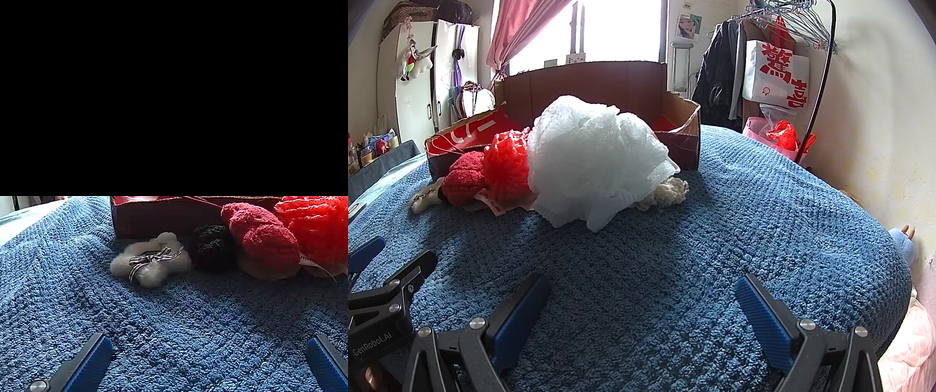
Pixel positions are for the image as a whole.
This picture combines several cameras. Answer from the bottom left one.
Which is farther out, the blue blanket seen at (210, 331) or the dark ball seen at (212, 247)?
Of the two, the blue blanket seen at (210, 331) and the dark ball seen at (212, 247), the farther is the dark ball.

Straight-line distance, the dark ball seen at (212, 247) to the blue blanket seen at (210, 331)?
The actual distance between the dark ball seen at (212, 247) and the blue blanket seen at (210, 331) is close to 6.8 cm.

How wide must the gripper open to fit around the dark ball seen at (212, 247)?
For the dark ball seen at (212, 247), the width is 3.9 cm.

